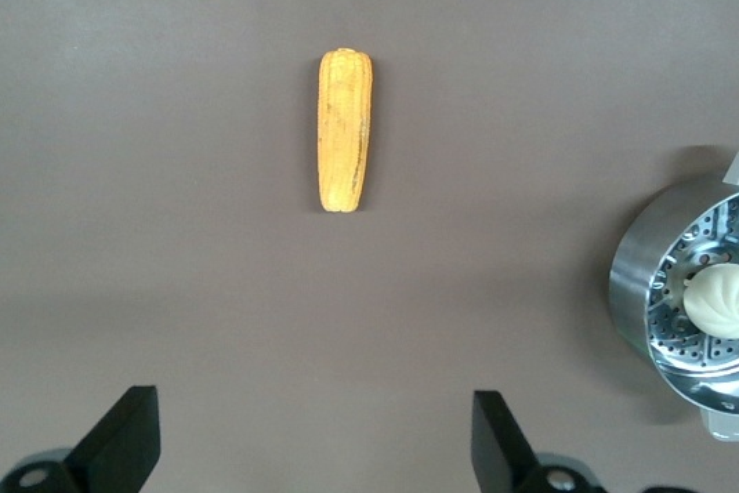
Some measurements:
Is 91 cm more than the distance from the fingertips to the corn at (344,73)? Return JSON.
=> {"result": true}
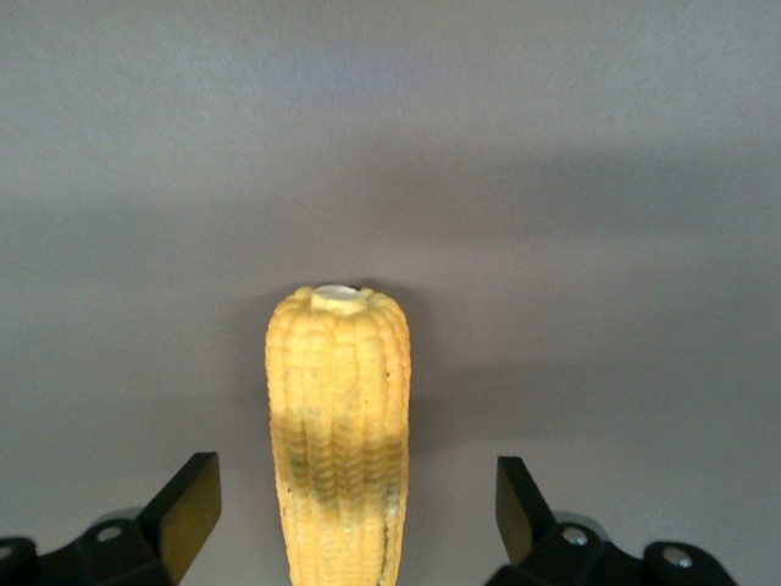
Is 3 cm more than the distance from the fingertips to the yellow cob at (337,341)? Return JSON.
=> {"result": false}
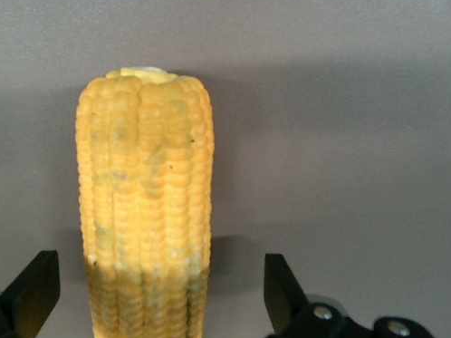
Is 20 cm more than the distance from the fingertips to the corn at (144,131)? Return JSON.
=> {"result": true}
